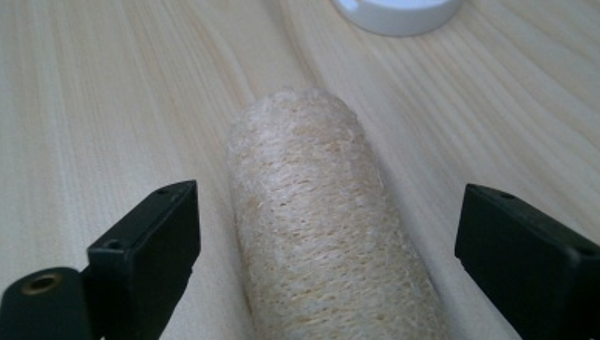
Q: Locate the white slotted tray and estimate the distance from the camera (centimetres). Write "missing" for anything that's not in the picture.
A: missing
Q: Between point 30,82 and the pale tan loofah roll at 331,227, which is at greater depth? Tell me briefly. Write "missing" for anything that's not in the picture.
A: For point 30,82 versus the pale tan loofah roll at 331,227, the deeper object is point 30,82.
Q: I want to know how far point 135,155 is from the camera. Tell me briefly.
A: From where the picture was taken, point 135,155 is about 14.6 cm away.
